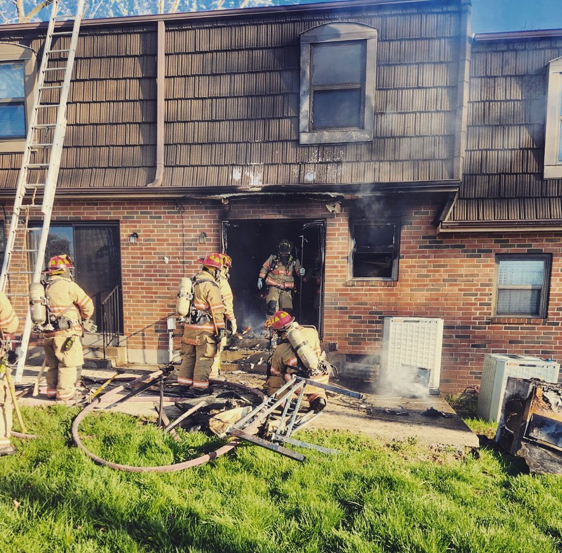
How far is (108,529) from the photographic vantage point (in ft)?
8.86

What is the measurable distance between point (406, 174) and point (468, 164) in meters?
1.02

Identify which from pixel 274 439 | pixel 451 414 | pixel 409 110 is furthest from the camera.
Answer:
pixel 409 110

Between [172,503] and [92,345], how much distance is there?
15.1 ft

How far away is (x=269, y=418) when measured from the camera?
4324 mm

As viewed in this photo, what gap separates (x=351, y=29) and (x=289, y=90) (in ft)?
4.34

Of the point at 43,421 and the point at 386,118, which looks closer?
the point at 43,421

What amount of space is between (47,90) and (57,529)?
7.06 meters

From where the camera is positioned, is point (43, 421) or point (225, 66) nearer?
point (43, 421)

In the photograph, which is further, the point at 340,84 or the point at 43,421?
the point at 340,84

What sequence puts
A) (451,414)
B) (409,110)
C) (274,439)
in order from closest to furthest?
(274,439)
(451,414)
(409,110)

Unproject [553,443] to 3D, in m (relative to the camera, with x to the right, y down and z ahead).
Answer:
(2.78, 1.70, 3.85)

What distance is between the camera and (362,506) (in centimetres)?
301

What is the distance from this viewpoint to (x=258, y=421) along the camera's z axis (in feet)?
12.5

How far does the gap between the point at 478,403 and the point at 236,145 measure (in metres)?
5.53

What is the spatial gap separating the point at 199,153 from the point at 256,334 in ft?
13.1

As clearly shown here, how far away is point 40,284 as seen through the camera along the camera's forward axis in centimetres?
496

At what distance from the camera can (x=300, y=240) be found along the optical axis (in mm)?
9047

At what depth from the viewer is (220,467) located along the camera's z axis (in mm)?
3451

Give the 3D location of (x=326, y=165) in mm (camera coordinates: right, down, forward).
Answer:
(744, -1816, 6180)

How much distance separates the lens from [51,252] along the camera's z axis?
22.9 ft

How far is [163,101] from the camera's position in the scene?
6434mm

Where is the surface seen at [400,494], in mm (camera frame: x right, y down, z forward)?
(1003, 1828, 3158)
